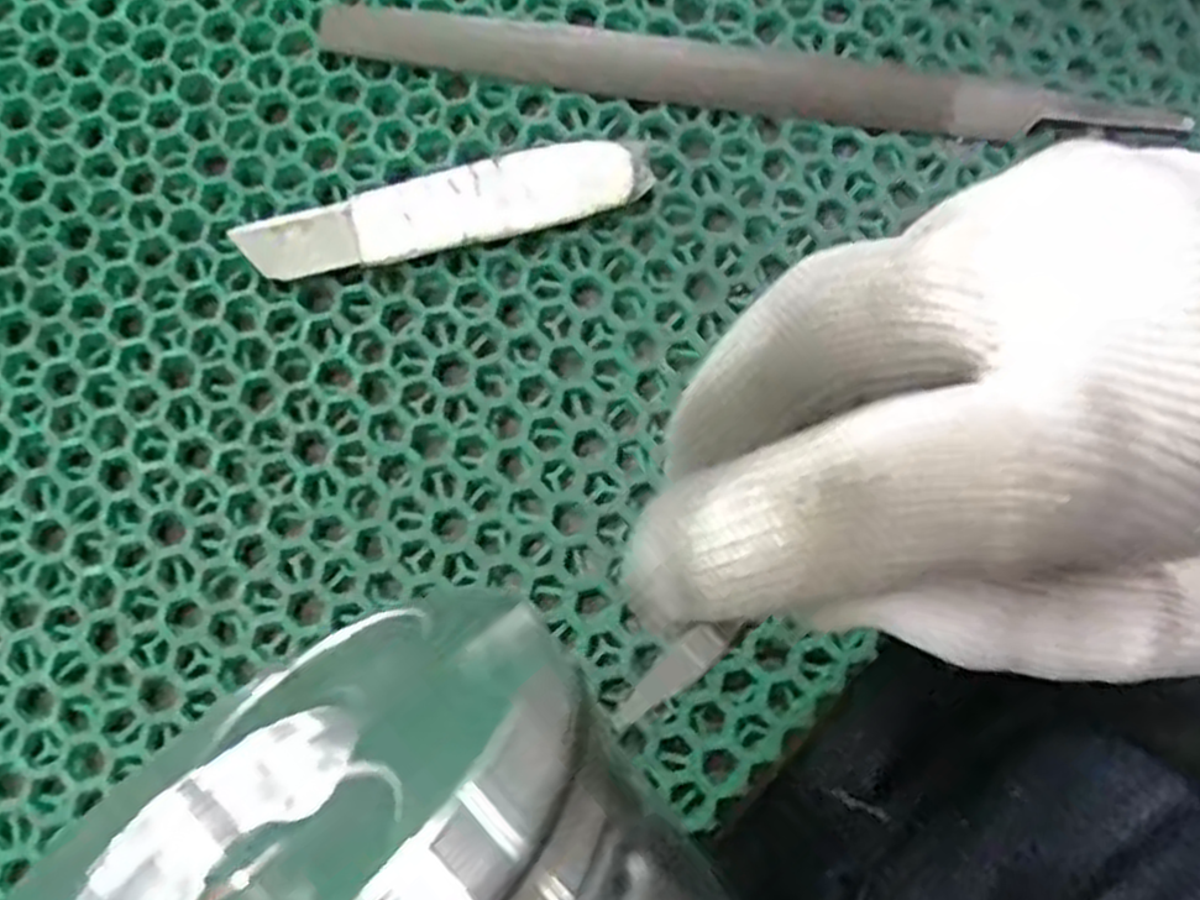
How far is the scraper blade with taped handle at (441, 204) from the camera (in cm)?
26.6
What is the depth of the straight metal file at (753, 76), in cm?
27.7
